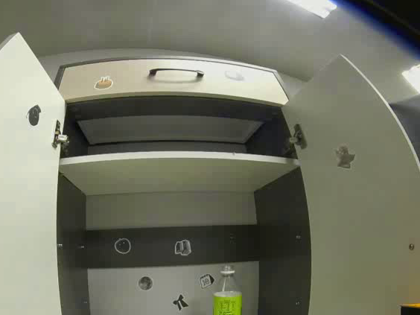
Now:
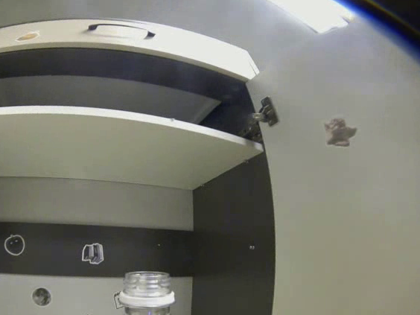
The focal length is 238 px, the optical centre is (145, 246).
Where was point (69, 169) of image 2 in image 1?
[158, 186]
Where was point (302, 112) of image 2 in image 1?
[320, 138]
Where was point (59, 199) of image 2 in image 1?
[152, 209]
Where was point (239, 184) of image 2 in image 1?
[286, 188]
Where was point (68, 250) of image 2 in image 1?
[163, 246]
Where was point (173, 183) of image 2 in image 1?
[237, 189]
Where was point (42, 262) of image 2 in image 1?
[143, 257]
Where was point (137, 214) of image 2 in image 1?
[212, 216]
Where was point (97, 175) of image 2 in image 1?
[179, 188]
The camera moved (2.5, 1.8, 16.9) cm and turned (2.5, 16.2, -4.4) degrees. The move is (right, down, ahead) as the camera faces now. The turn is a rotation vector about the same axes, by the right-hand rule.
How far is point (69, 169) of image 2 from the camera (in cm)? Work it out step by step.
In image 1: (158, 186)
Lens distortion: too large to triangulate
Estimated depth ≈ 42.9 cm
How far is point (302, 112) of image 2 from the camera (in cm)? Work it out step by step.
In image 1: (320, 138)
Lens distortion: too large to triangulate
Estimated depth ≈ 21.1 cm
